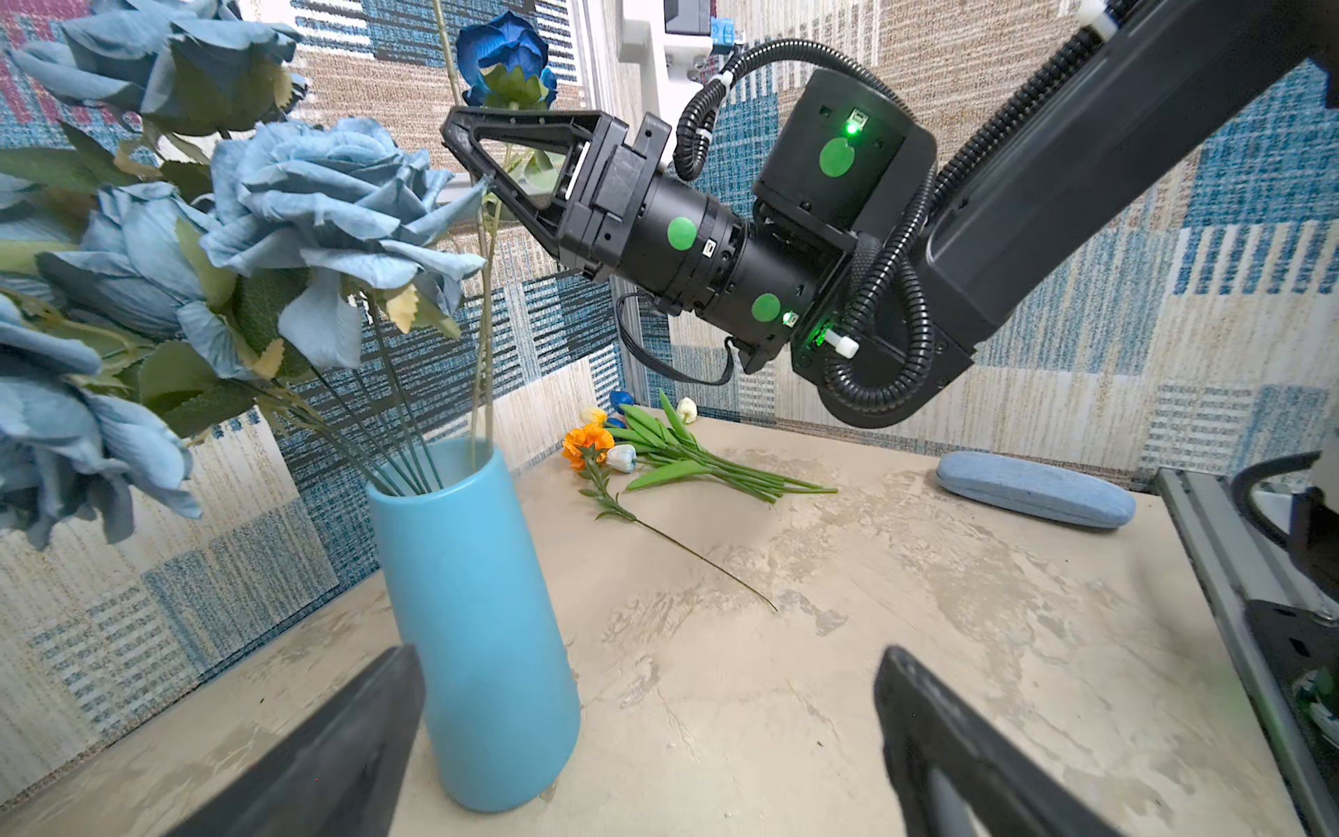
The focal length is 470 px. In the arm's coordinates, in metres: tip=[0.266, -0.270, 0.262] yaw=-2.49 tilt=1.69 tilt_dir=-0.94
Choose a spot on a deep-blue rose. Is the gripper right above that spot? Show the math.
Deep-blue rose: at (508, 47)
Spot straight below the gripper: below the picture
Gap right in the picture ≈ -0.060 m
Gap up in the picture ≈ 0.317 m
Picture right, in the arm's axes = (cos(yaw), sin(yaw)) = (cos(-2.49), sin(-2.49)) = (-0.795, -0.606)
Picture up, in the arm's axes = (-sin(yaw), cos(yaw)) = (0.606, -0.795)
Move = gap right × picture right + gap up × picture up = -0.060 × (-0.795, -0.606) + 0.317 × (0.606, -0.795) = (0.240, -0.216) m
Goal = tip + move = (0.266, -0.270) + (0.240, -0.216) = (0.506, -0.486) m
Length of the move = √(0.240² + (-0.216)²) = 0.323 m
Lined up (within 0.02 m)? 0.323 ≥ 0.02, so no
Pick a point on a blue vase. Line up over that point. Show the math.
Blue vase: at (478, 616)
Spot straight below the gripper: below the picture
Gap right in the picture ≈ -0.103 m
Gap up in the picture ≈ 0.137 m
Picture right, in the arm's axes = (cos(yaw), sin(yaw)) = (cos(-2.49), sin(-2.49)) = (-0.795, -0.606)
Picture up, in the arm's axes = (-sin(yaw), cos(yaw)) = (0.606, -0.795)
Move = gap right × picture right + gap up × picture up = -0.103 × (-0.795, -0.606) + 0.137 × (0.606, -0.795) = (0.165, -0.046) m
Goal = tip + move = (0.266, -0.270) + (0.165, -0.046) = (0.431, -0.316) m
Length of the move = √(0.165² + (-0.046)²) = 0.171 m
Already lined up (within 0.02 m)? 0.171 ≥ 0.02, so no
